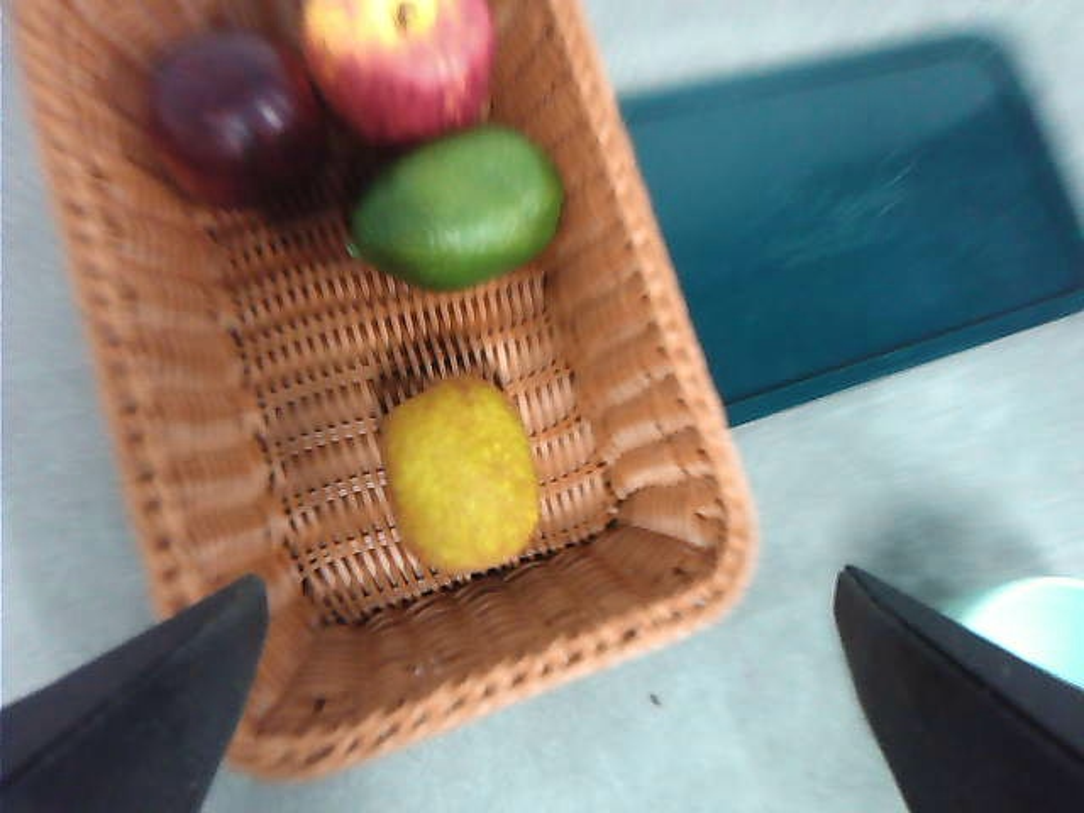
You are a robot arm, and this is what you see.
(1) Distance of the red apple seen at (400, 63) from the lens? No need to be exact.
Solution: 11 in
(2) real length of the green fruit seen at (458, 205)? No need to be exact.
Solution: 3 in
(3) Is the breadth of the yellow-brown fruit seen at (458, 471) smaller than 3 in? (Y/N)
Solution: Y
